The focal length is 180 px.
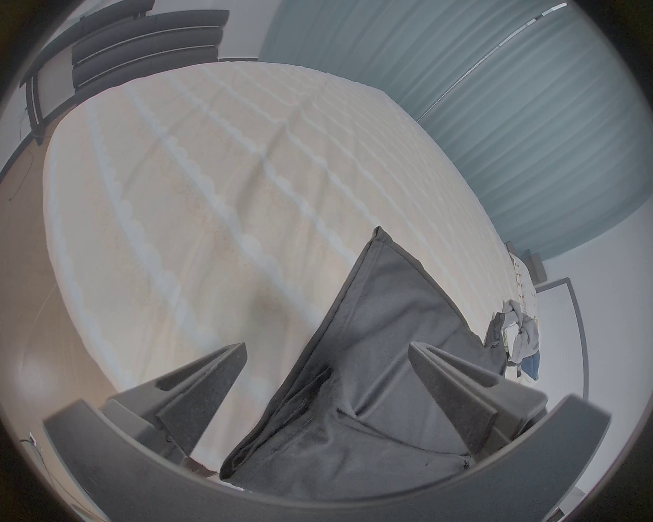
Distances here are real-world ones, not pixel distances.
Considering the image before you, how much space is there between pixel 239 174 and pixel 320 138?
165mm

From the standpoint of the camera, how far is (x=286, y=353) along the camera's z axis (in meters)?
0.131

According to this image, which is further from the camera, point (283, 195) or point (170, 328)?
point (283, 195)

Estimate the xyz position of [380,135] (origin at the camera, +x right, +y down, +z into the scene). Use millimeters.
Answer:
(141, -324, 387)

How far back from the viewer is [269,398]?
111 mm

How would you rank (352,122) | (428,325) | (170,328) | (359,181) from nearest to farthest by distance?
(170,328) → (428,325) → (359,181) → (352,122)

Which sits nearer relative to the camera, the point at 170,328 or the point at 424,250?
the point at 170,328

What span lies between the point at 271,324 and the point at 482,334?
467 millimetres

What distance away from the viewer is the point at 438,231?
338 millimetres

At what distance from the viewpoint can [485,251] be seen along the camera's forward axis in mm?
515

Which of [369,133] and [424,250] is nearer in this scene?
[424,250]

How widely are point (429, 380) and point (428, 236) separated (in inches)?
11.71

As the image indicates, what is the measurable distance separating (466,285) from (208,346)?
46.1 centimetres

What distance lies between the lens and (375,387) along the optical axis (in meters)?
0.146

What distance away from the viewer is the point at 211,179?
0.145 metres

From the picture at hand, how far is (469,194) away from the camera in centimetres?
72.1

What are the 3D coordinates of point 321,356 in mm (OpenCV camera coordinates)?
(-3, 81, 139)

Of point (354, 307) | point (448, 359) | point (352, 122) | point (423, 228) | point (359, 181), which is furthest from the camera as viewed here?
point (352, 122)

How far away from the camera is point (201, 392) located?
5.0 centimetres

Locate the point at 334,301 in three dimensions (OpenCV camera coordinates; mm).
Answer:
(8, 39, 167)

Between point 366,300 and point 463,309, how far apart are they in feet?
0.856

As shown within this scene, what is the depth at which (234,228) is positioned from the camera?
0.469ft

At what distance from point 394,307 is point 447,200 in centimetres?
45.2
